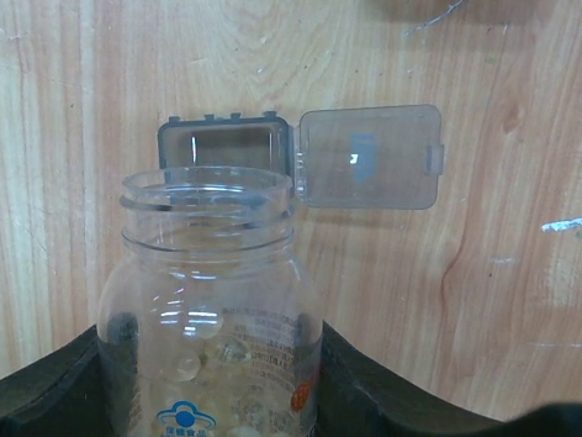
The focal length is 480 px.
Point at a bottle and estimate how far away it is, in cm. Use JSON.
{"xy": [211, 324], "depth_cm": 9.1}
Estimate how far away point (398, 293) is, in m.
0.178
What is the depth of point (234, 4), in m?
0.150
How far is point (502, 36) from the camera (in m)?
0.157
